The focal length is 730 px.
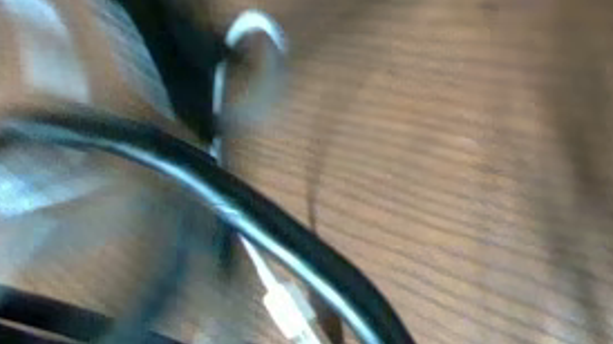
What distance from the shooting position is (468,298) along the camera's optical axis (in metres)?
0.184

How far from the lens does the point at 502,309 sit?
17.5cm

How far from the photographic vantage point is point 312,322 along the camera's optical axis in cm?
23.1

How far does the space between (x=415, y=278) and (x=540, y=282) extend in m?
0.042

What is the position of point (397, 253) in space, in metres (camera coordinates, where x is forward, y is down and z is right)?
(0.207, 0.023, 0.027)

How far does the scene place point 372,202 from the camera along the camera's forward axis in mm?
218

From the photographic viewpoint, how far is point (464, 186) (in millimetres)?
190

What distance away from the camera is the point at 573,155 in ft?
0.536

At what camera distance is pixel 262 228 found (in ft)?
0.358

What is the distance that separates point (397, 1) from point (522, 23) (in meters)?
0.048

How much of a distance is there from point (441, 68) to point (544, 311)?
2.92 inches

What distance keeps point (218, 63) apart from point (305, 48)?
0.178 feet

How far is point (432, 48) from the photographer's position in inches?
8.06

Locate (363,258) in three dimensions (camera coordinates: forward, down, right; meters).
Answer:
(0.218, 0.026, 0.018)

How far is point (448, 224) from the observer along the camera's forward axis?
19.3cm

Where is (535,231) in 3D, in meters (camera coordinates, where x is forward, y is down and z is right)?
(0.170, 0.014, 0.056)
